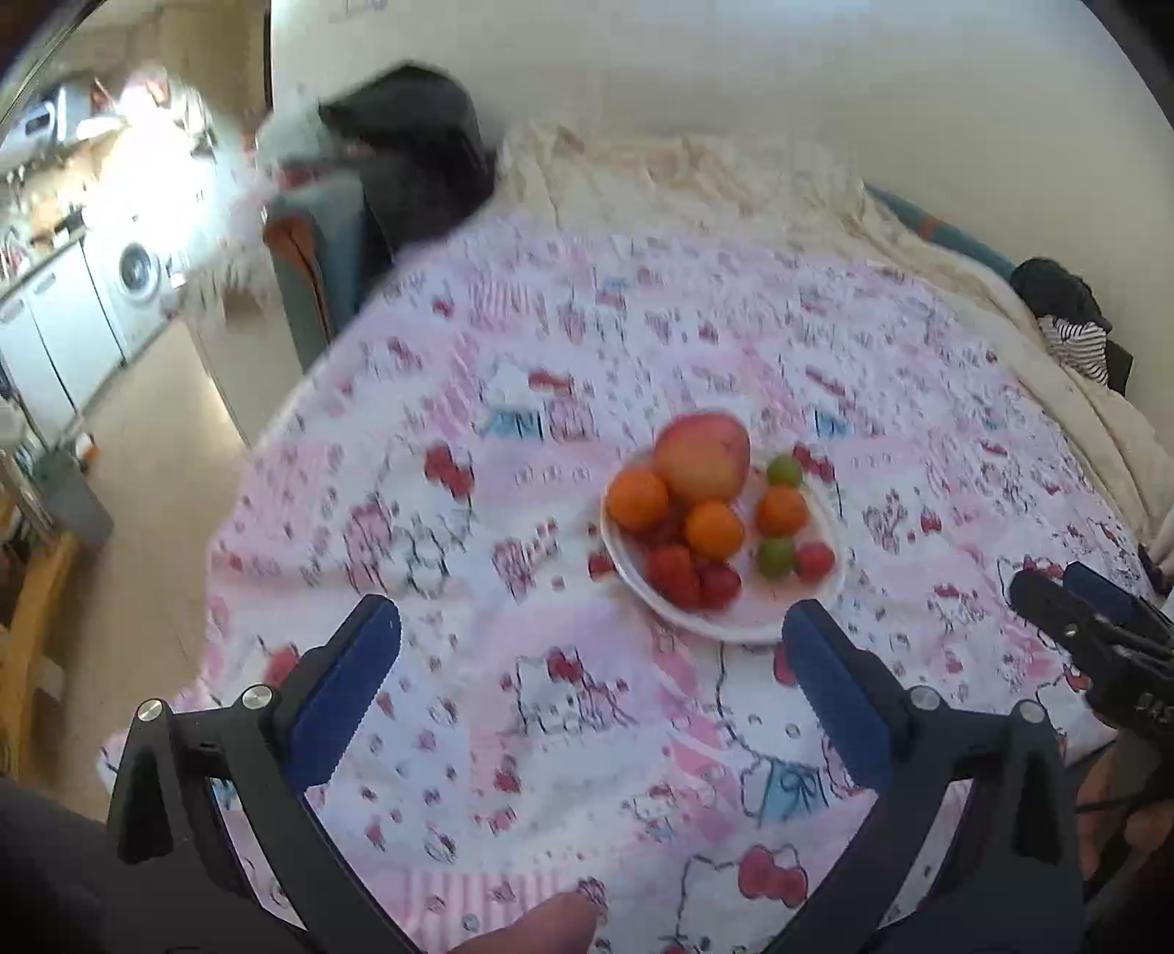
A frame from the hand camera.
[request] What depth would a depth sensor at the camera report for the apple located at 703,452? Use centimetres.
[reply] 31.0 cm
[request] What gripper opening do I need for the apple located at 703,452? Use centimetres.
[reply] 7.1 cm
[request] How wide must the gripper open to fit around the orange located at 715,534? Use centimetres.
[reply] 4.2 cm
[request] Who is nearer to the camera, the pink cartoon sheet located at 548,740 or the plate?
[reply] The pink cartoon sheet
